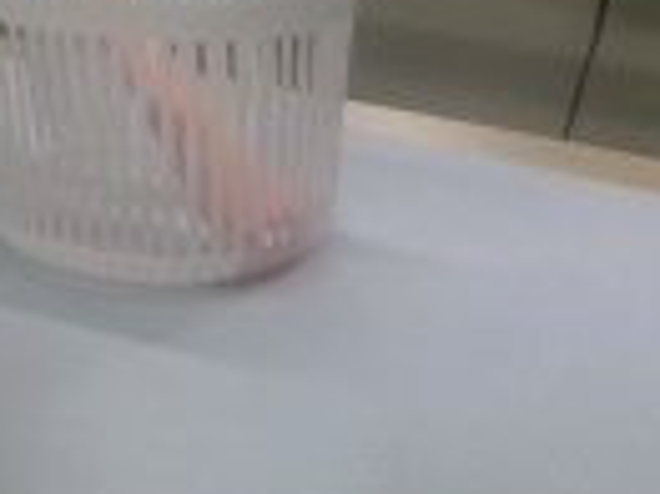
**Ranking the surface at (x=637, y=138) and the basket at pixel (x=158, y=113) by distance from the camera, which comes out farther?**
That's the surface at (x=637, y=138).

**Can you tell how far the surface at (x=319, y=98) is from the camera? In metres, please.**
Looks like 0.344 metres.

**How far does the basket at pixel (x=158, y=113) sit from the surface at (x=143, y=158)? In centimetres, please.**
The distance is about 1.5 centimetres.

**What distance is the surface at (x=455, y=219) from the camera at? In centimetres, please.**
I'd estimate 40.6 centimetres.

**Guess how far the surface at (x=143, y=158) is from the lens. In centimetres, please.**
I'd say 32.7 centimetres.

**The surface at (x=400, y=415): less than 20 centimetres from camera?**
No.

